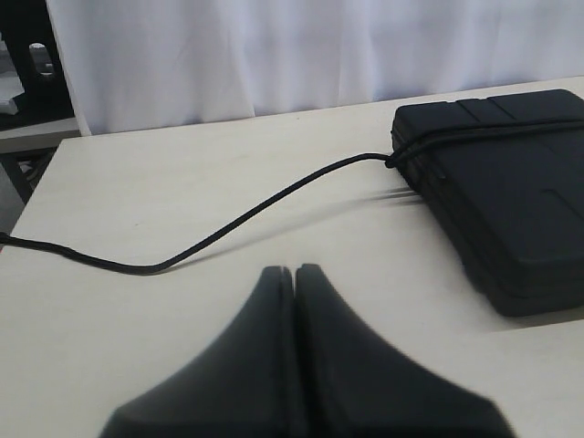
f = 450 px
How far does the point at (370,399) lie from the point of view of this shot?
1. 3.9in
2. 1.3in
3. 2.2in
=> 3
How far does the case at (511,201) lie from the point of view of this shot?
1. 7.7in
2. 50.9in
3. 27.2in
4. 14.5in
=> 4
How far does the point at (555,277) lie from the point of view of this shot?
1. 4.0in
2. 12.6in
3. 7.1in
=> 2
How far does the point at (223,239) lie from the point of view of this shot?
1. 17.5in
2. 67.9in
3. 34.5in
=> 1
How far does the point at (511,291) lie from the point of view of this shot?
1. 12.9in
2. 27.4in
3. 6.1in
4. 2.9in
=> 1
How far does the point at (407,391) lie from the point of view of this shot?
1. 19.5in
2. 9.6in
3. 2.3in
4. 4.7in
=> 3
